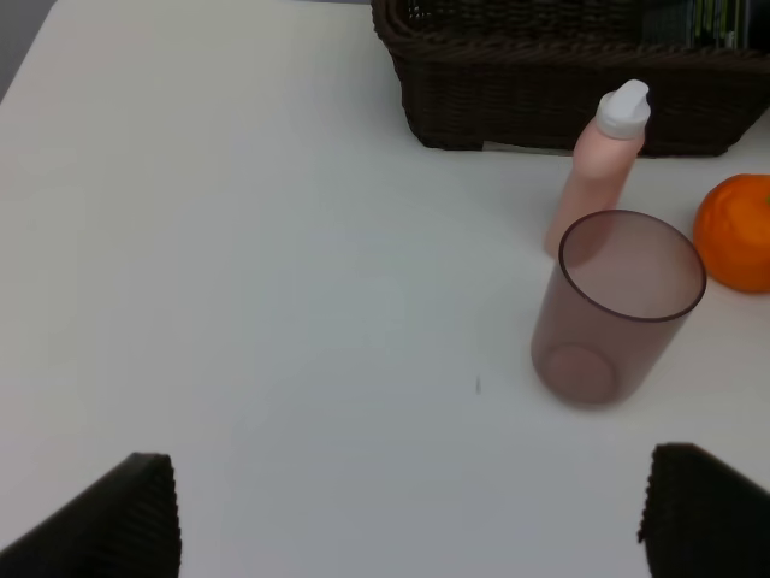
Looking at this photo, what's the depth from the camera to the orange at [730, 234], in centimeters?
43.5cm
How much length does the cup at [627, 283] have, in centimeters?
10.7cm
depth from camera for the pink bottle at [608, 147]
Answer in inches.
15.9in
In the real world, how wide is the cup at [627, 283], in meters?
0.064m
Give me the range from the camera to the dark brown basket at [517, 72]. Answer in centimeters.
45.6cm
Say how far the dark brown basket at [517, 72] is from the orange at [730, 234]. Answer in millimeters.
160mm
